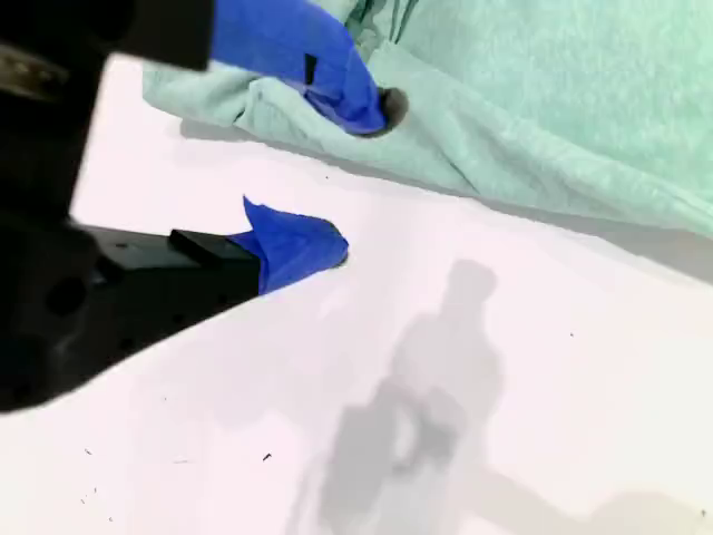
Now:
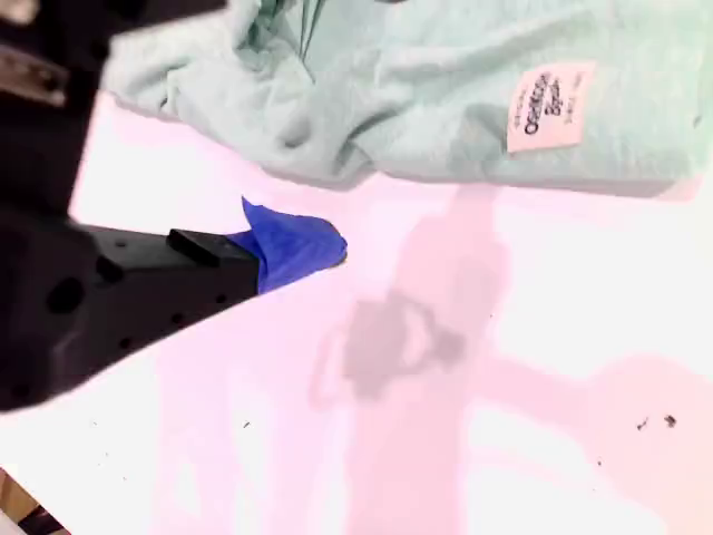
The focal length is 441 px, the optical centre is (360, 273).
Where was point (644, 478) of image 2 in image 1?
out of view
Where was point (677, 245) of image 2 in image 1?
out of view
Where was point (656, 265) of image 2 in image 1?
out of view
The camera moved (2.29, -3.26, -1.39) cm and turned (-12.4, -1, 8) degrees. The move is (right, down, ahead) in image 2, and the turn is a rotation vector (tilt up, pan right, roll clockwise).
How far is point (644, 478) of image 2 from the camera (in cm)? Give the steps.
Match in image 1: out of view, so can't triangulate
Depth ≈ 12.6 cm
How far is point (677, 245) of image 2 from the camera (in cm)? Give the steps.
Match in image 1: out of view, so can't triangulate
Depth ≈ 12.2 cm
